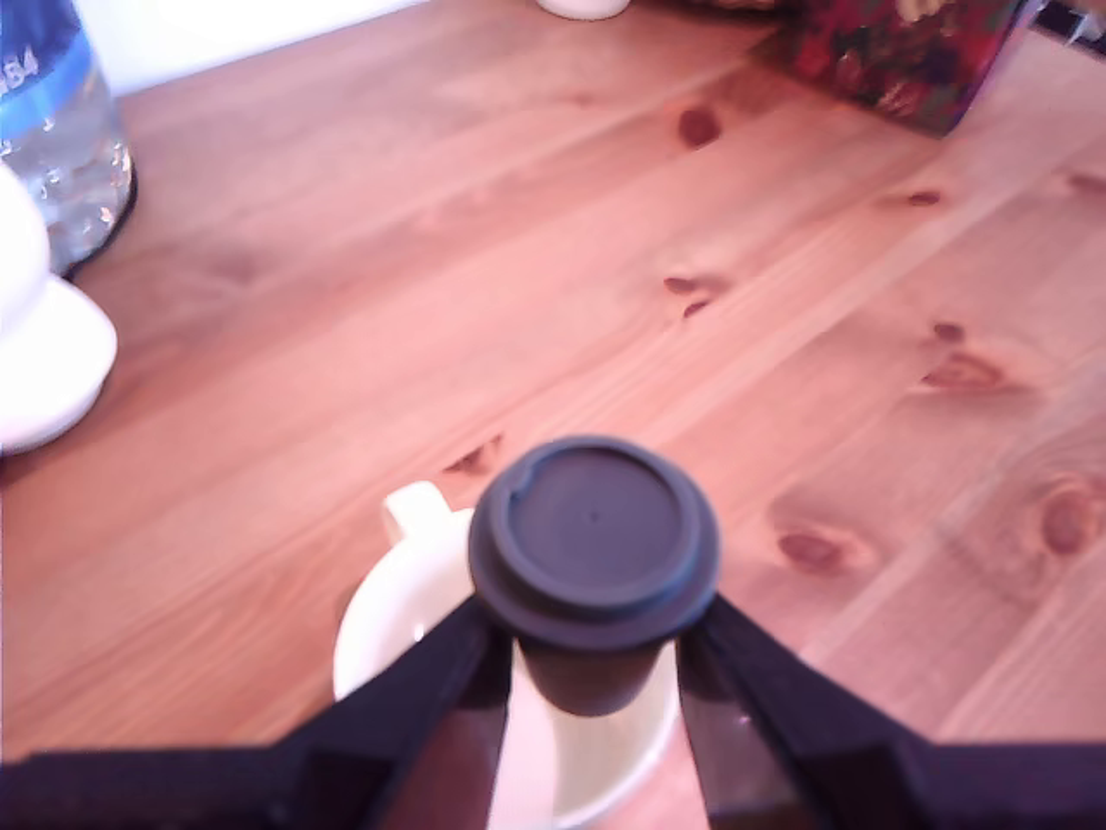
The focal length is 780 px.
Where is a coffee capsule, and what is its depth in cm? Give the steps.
Location: (593, 542)
Endpoints: (469, 544), (719, 544)
Size in pixels = 719 − 469 = 250 px
Actual size ≈ 3.5 cm
Distance from the camera = focal length × actual size / size in pixels = 780 × 3.5 / 250 = 10.9 cm
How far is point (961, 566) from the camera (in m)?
0.299
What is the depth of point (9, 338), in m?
0.275
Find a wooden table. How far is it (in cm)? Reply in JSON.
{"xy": [828, 258], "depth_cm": 40.5}
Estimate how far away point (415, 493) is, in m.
0.232
